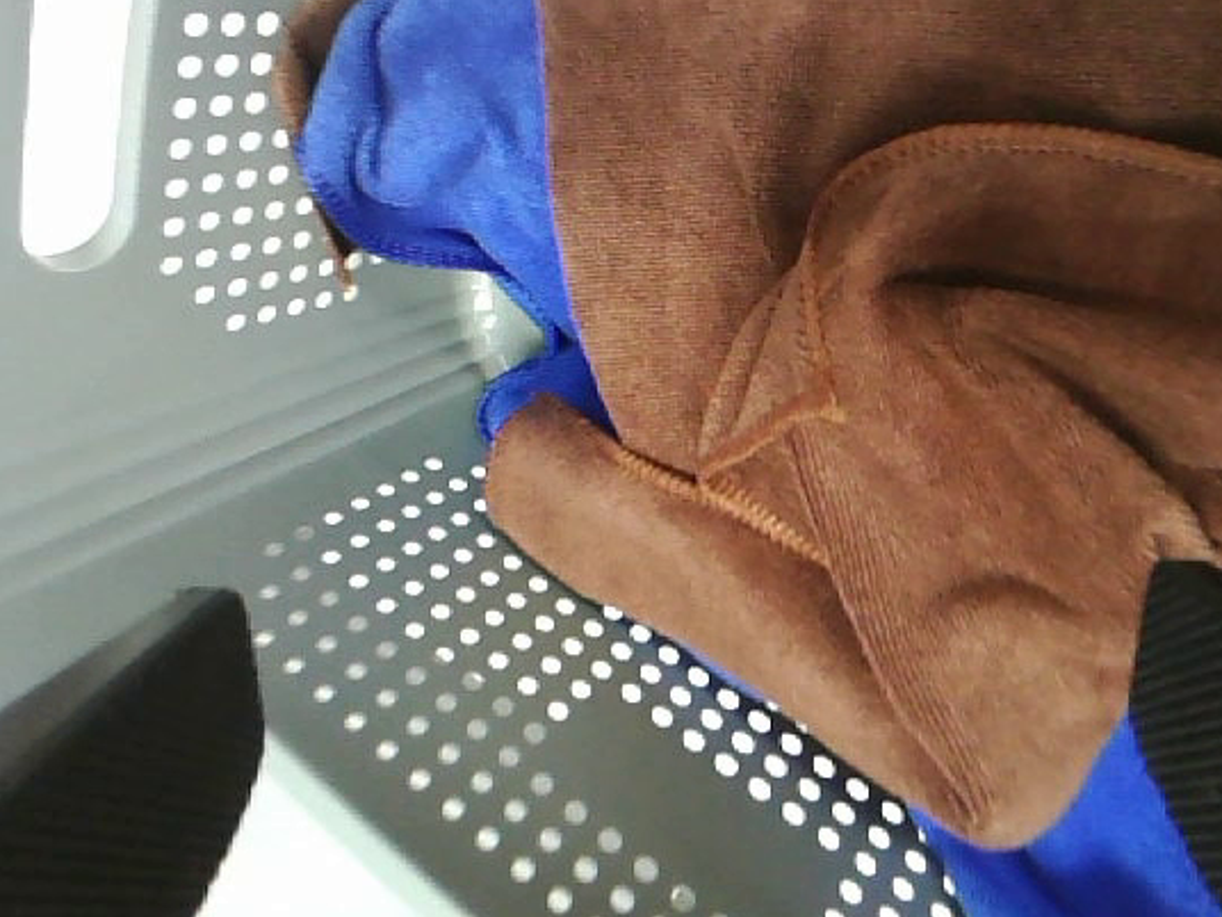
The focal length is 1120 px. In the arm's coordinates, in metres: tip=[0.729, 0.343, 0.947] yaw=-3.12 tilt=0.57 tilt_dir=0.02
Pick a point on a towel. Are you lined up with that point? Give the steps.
Towel: pixel (942, 320)
Where the gripper would land: (1027, 334)
Offset right in the picture ≈ -0.017 m
Offset up in the picture ≈ -0.001 m
Picture right, in the arm's axes = (cos(yaw), sin(yaw)) = (cos(-3.12), sin(-3.12)) = (-1.000, -0.022)
Picture up, in the arm's axes = (-sin(yaw), cos(yaw)) = (0.022, -1.000)
Move = offset right × picture right + offset up × picture up = -0.017 × (-1.000, -0.022) + (-0.001) × (0.022, -1.000) = (0.017, 0.001) m
New position = tip + move = (0.729, 0.343) + (0.017, 0.001) = (0.746, 0.344) m
Distance to move = √(0.017² + 0.001²) = 0.017 m
Lined up (within 0.02 m)? 0.017 < 0.02, so yes
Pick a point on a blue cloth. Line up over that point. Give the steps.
Blue cloth: pixel (420, 117)
Where the gripper would land: (1027, 334)
Offset right in the picture ≈ -0.159 m
Offset up in the picture ≈ 0.026 m
Picture right, in the arm's axes = (cos(yaw), sin(yaw)) = (cos(-3.12), sin(-3.12)) = (-1.000, -0.022)
Picture up, in the arm's axes = (-sin(yaw), cos(yaw)) = (0.022, -1.000)
Move = offset right × picture right + offset up × picture up = -0.159 × (-1.000, -0.022) + 0.026 × (0.022, -1.000) = (0.160, -0.023) m
New position = tip + move = (0.729, 0.343) + (0.160, -0.023) = (0.889, 0.320) m
Distance to move = √(0.160² + (-0.023)²) = 0.162 m
Lined up to begin with (within 0.02 m)? 0.162 ≥ 0.02, so no
